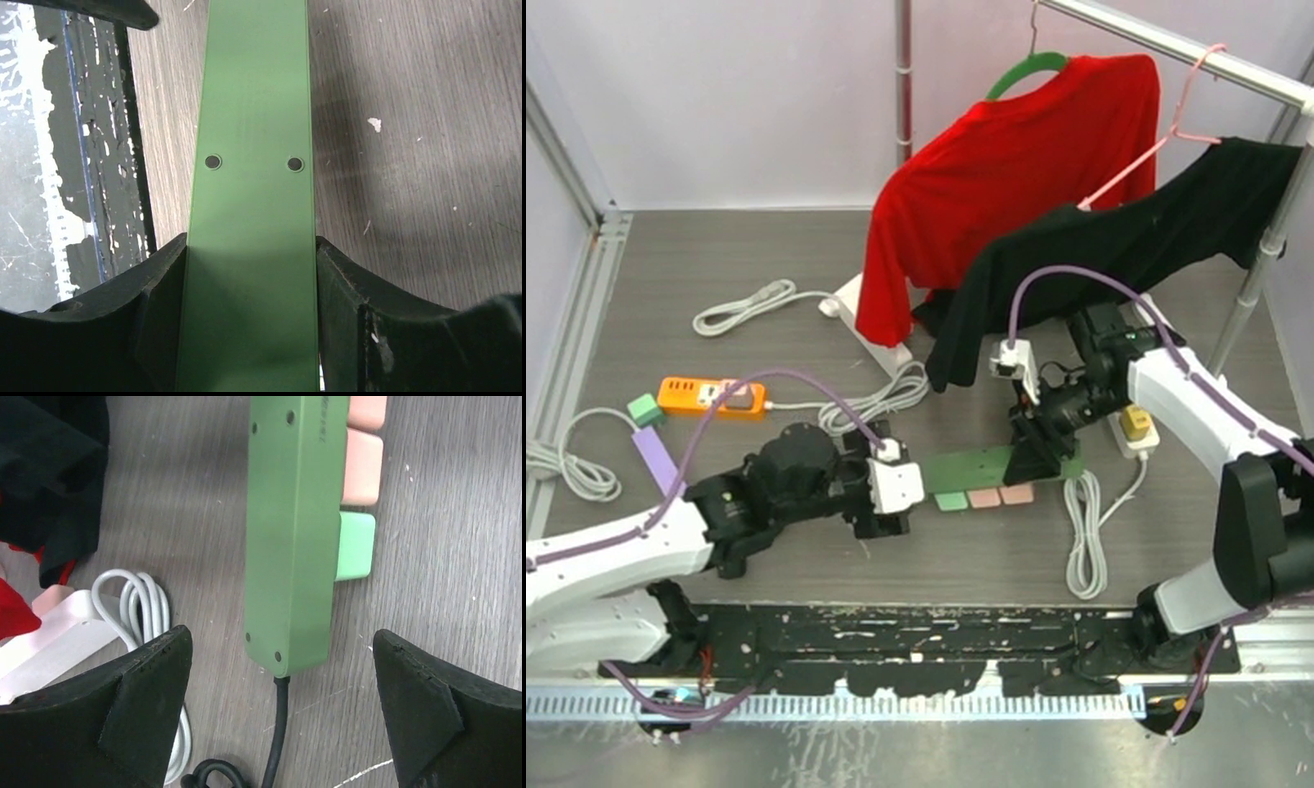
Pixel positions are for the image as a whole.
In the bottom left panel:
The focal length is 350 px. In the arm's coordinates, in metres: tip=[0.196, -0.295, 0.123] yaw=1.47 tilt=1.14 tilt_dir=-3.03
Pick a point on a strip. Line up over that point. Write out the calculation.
Strip: at (293, 535)
Spot straight below the gripper: (311, 642)
Gap right in the image ≈ 0.003 m
Gap up in the image ≈ 0.047 m
Image right, in the arm's axes = (cos(yaw), sin(yaw)) = (cos(1.47), sin(1.47)) = (0.101, 0.995)
Image up, in the arm's axes = (-sin(yaw), cos(yaw)) = (-0.995, 0.101)
Move = gap right * image right + gap up * image up = 0.003 * (0.101, 0.995) + 0.047 * (-0.995, 0.101) = (-0.046, 0.008) m
New position = tip + move = (0.196, -0.295) + (-0.046, 0.008) = (0.150, -0.287) m
Distance to move = sqrt((-0.046)^2 + 0.008^2) = 0.047 m
Already lined up (within 0.02 m)? 0.047 >= 0.02, so no
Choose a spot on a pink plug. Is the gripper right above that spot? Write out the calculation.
Pink plug: at (363, 469)
Spot straight below the gripper: (311, 642)
Gap right in the image ≈ 0.029 m
Gap up in the image ≈ 0.096 m
Image right, in the arm's axes = (cos(yaw), sin(yaw)) = (cos(1.47), sin(1.47)) = (0.101, 0.995)
Image up, in the arm's axes = (-sin(yaw), cos(yaw)) = (-0.995, 0.101)
Move = gap right * image right + gap up * image up = 0.029 * (0.101, 0.995) + 0.096 * (-0.995, 0.101) = (-0.093, 0.039) m
New position = tip + move = (0.196, -0.295) + (-0.093, 0.039) = (0.103, -0.256) m
Distance to move = sqrt((-0.093)^2 + 0.039^2) = 0.101 m
Lined up (within 0.02 m)? 0.101 >= 0.02, so no
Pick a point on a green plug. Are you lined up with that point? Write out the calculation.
Green plug: at (355, 545)
Spot straight below the gripper: (311, 642)
Gap right in the image ≈ 0.018 m
Gap up in the image ≈ 0.059 m
Image right, in the arm's axes = (cos(yaw), sin(yaw)) = (cos(1.47), sin(1.47)) = (0.101, 0.995)
Image up, in the arm's axes = (-sin(yaw), cos(yaw)) = (-0.995, 0.101)
Move = gap right * image right + gap up * image up = 0.018 * (0.101, 0.995) + 0.059 * (-0.995, 0.101) = (-0.057, 0.024) m
New position = tip + move = (0.196, -0.295) + (-0.057, 0.024) = (0.139, -0.271) m
Distance to move = sqrt((-0.057)^2 + 0.024^2) = 0.062 m
Lined up (within 0.02 m)? 0.062 >= 0.02, so no
